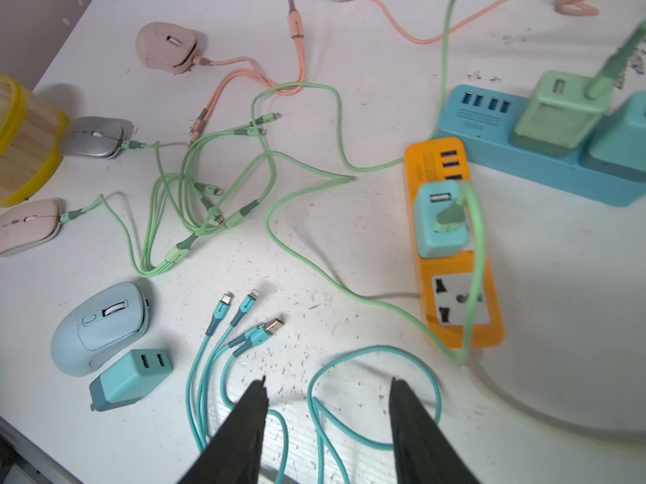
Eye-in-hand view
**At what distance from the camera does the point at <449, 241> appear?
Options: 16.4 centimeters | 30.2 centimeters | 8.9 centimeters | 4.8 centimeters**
16.4 centimeters

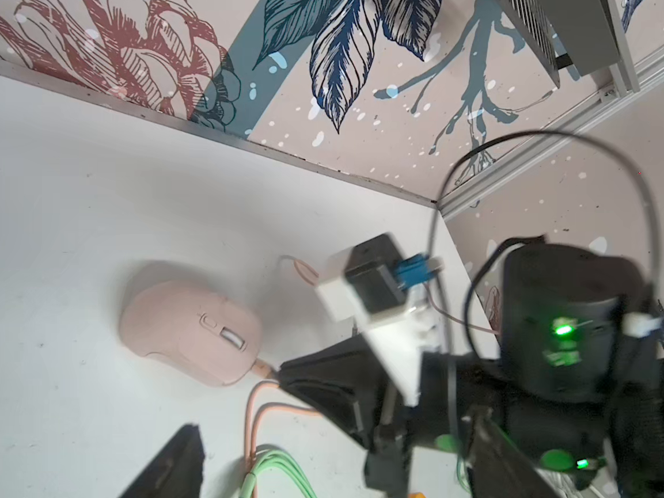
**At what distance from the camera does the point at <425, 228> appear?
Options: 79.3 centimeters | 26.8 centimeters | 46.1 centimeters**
79.3 centimeters

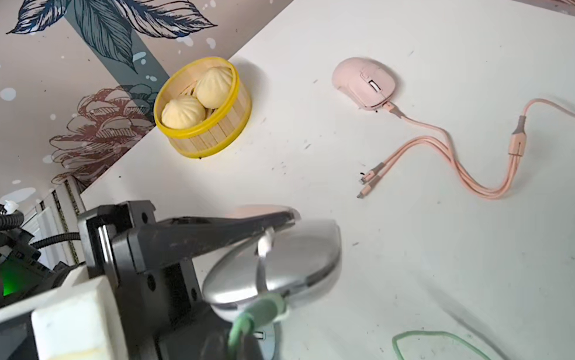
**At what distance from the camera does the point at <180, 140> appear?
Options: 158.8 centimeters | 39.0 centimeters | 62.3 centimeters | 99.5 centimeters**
62.3 centimeters

